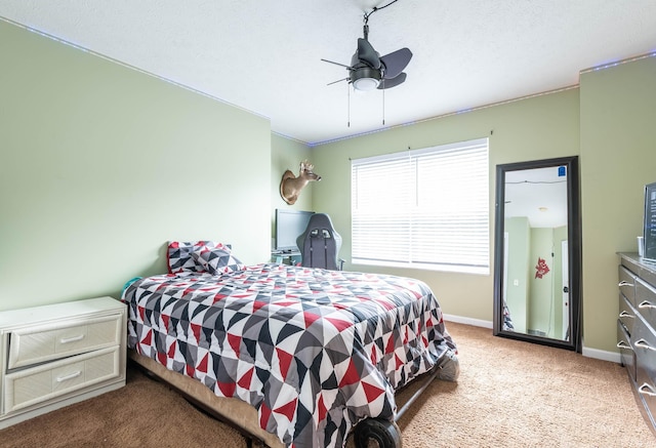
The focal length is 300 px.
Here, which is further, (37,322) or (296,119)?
(296,119)

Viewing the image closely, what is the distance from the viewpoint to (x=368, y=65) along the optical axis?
2.07m

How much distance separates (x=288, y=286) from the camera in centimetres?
227

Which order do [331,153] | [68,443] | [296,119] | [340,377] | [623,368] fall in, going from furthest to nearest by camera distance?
[331,153]
[296,119]
[623,368]
[68,443]
[340,377]

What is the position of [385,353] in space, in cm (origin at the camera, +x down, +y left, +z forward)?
(72, -32, 169)

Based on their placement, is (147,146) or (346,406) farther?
(147,146)

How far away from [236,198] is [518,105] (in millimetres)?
3448

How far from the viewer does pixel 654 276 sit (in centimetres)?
166

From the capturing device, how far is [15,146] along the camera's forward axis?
2164 millimetres

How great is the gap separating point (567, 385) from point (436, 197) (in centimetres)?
237

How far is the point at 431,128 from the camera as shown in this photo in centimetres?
404

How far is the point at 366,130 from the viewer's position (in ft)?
15.1

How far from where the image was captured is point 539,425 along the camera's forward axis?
1.79 meters

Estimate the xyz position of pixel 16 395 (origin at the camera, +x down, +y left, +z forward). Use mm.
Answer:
(1024, 1862, 1805)

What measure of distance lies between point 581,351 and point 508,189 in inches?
68.4

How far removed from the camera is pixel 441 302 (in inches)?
154

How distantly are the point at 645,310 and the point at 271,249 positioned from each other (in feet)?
12.0

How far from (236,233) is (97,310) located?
5.53 feet

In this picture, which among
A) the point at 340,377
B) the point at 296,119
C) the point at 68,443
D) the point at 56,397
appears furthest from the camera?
the point at 296,119

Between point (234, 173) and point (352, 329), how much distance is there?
9.07 ft

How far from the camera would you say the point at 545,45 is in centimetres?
245

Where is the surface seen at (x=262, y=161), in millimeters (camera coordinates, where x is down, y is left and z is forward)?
(-833, 868, 4020)

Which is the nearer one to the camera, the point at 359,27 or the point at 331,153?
the point at 359,27
